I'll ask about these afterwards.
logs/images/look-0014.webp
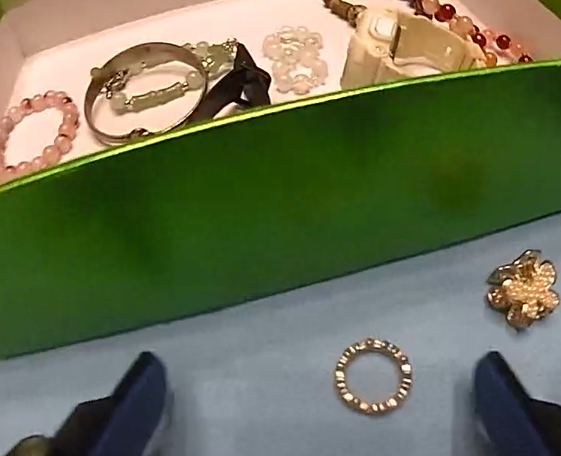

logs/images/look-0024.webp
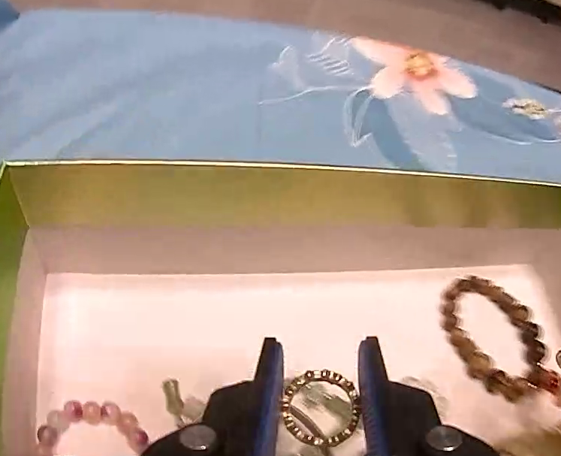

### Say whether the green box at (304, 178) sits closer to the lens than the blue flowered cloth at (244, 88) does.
yep

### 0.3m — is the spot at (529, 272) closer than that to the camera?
yep

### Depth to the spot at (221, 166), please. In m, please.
0.151m

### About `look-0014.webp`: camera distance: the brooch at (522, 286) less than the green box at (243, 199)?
nope

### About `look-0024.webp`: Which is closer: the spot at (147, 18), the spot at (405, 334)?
the spot at (405, 334)

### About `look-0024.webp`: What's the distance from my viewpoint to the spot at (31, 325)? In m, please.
0.161m

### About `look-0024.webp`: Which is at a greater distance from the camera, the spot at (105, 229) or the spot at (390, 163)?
the spot at (390, 163)

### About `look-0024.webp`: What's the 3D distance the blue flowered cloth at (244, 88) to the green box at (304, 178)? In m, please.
0.153m

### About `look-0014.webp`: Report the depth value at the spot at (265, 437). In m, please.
0.119m

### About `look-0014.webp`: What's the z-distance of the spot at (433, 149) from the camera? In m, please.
0.103m

